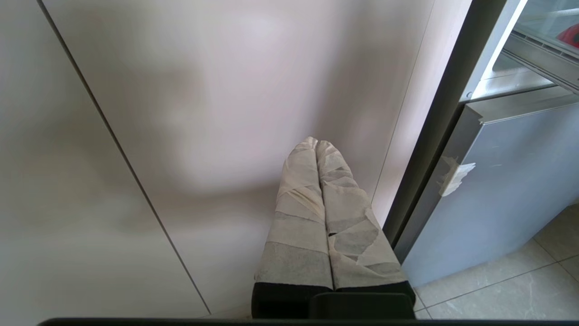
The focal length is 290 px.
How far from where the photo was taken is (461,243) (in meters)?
0.876

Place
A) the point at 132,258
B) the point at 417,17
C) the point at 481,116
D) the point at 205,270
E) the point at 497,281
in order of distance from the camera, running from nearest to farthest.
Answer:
the point at 417,17 → the point at 481,116 → the point at 132,258 → the point at 205,270 → the point at 497,281

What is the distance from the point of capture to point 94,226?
1.624 ft

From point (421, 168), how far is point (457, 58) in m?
0.249

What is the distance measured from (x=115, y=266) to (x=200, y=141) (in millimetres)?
360

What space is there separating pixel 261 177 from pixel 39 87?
0.326 metres

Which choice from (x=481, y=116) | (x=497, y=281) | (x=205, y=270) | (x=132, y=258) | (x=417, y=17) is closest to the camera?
(x=417, y=17)

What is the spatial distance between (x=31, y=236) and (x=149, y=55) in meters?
0.376

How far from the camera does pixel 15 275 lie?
1.713 ft

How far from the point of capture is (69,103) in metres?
0.341

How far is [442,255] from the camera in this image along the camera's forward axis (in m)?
0.890

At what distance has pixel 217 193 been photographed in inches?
20.77

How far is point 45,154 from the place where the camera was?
0.377 m

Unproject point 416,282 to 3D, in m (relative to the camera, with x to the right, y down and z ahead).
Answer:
(0.448, 0.413, 1.031)

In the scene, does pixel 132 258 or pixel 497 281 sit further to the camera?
pixel 497 281

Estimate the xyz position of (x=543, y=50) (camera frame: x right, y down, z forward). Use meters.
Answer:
(0.386, -0.176, 0.443)

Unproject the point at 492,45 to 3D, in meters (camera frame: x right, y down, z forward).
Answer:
(0.317, -0.189, 0.454)

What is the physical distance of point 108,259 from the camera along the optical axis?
1.868 ft

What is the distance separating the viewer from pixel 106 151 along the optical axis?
0.401 m

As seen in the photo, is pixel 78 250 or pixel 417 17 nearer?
pixel 417 17

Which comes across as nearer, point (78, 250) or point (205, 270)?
point (78, 250)

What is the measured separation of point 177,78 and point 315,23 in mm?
184

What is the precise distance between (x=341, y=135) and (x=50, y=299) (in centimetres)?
68.7
